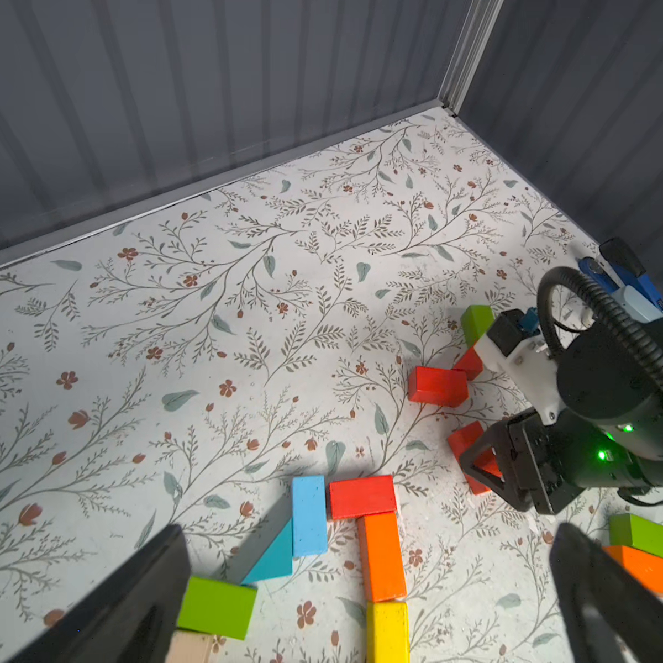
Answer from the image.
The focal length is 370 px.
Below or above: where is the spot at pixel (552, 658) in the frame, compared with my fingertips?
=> below
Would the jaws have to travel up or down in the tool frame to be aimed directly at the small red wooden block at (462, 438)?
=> down
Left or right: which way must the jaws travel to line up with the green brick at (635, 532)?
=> right
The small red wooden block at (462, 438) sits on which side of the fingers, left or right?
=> right
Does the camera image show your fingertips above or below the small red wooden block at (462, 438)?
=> below
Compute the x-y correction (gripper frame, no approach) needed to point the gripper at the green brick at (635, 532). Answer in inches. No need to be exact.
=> right: 11 inches; down: 10 inches
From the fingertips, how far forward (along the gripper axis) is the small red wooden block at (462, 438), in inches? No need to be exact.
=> about 9 inches
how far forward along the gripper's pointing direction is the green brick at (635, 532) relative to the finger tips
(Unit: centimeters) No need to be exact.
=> about 18 centimeters
